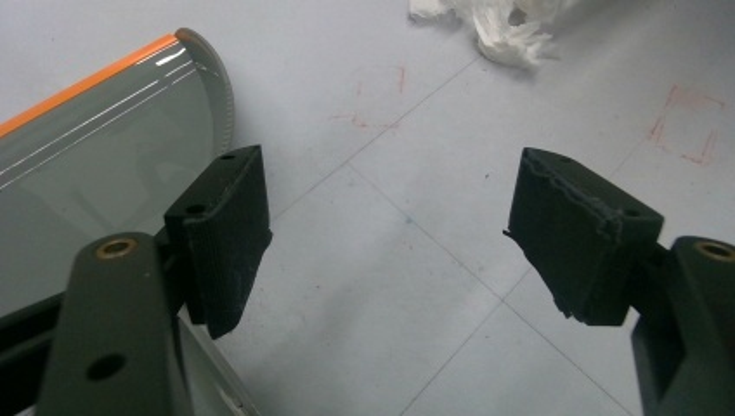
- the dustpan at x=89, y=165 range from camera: 185 mm
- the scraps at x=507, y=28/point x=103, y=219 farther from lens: the scraps at x=507, y=28
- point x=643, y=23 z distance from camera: 216 mm
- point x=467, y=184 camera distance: 173 mm
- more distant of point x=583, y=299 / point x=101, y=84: point x=101, y=84
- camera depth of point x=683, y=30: 211 mm
